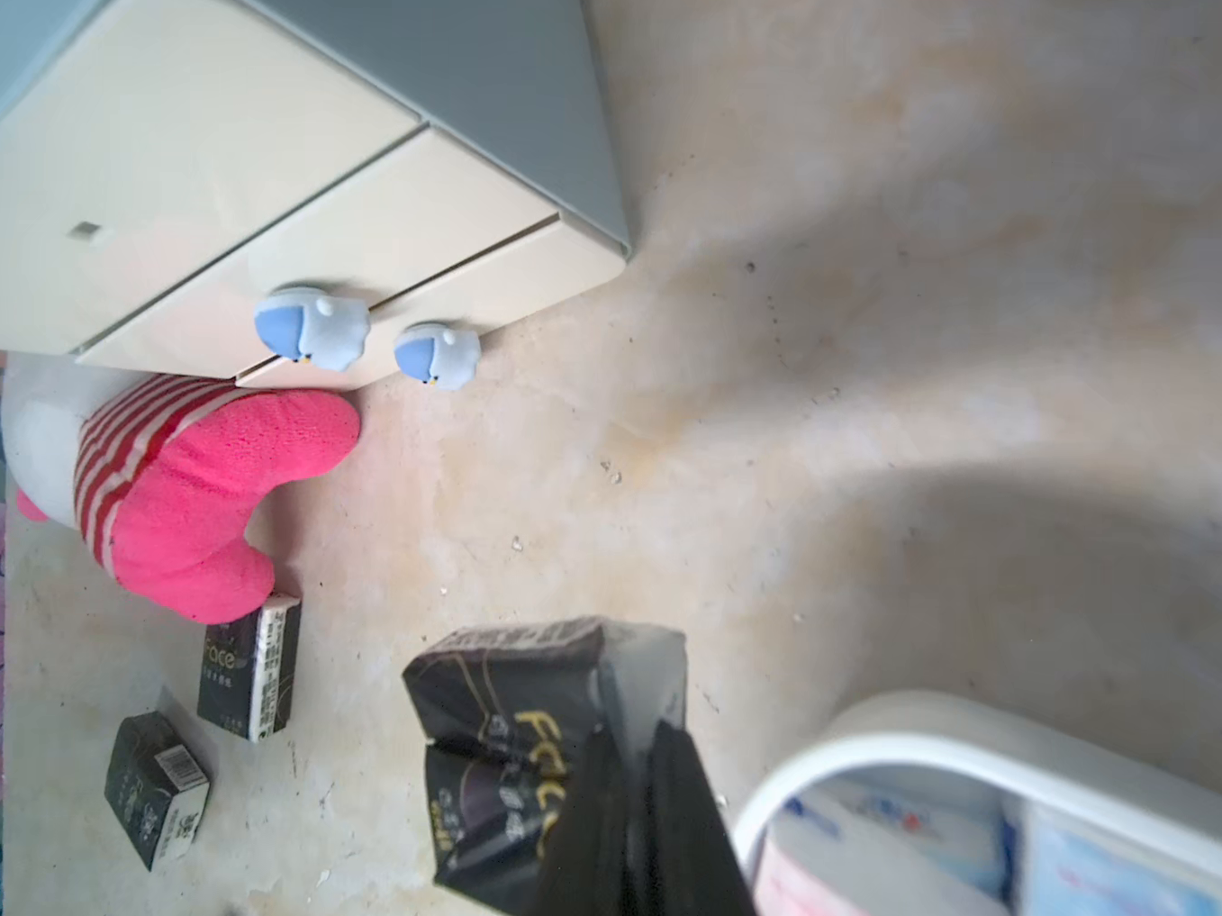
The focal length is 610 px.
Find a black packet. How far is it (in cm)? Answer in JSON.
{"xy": [242, 683], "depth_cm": 29.5}
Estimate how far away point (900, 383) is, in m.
0.19
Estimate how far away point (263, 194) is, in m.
0.14
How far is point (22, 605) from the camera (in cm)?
46.0
